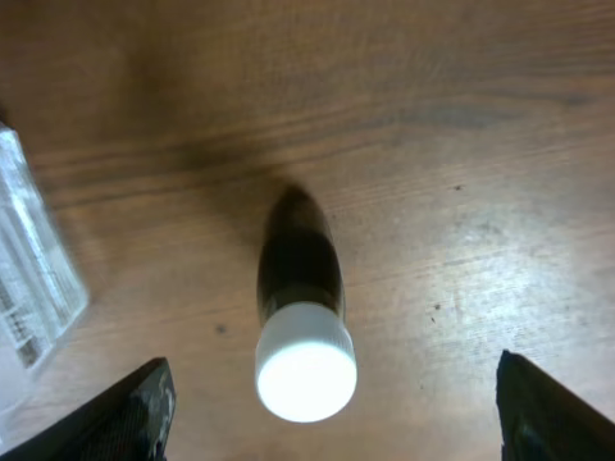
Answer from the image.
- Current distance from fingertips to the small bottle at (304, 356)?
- 20 mm
